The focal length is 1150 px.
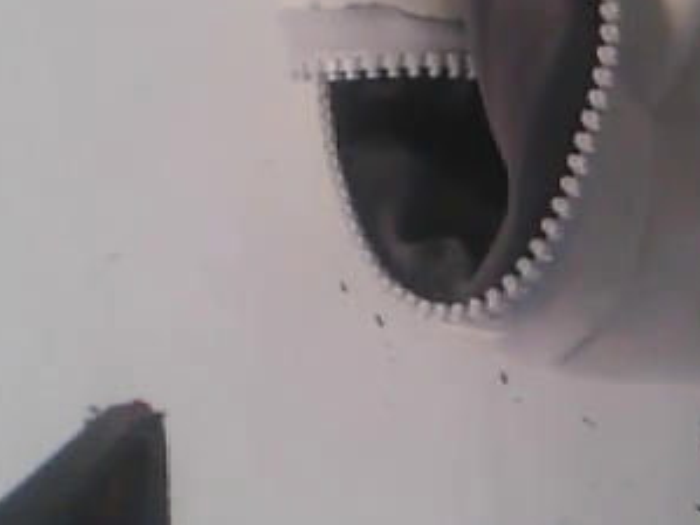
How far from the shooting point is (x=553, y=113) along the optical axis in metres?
0.149

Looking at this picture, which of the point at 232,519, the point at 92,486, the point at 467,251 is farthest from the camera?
the point at 232,519

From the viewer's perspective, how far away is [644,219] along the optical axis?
168 millimetres

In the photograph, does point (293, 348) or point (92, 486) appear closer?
point (92, 486)

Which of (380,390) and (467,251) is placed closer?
(467,251)

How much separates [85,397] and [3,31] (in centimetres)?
6.8

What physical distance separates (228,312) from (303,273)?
1.6 centimetres

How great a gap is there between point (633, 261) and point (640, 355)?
0.083 feet

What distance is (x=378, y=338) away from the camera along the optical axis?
233mm

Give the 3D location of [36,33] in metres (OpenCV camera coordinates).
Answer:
(-0.055, -0.040, 0.205)

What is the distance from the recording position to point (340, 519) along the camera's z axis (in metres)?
0.240

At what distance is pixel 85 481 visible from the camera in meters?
0.100

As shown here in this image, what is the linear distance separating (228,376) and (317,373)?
0.057ft

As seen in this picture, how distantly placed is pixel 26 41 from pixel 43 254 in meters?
0.038

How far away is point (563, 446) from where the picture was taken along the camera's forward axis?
0.819ft

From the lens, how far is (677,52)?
6.25 inches

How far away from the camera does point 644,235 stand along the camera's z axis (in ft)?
0.555

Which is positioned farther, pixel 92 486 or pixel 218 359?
pixel 218 359

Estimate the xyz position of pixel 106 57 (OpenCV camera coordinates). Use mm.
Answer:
(-44, -37, 208)

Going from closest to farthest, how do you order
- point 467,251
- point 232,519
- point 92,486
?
point 92,486, point 467,251, point 232,519

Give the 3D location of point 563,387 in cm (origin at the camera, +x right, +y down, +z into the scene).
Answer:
(4.6, 2.7, 24.7)

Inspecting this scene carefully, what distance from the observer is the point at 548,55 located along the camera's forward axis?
14.8 centimetres
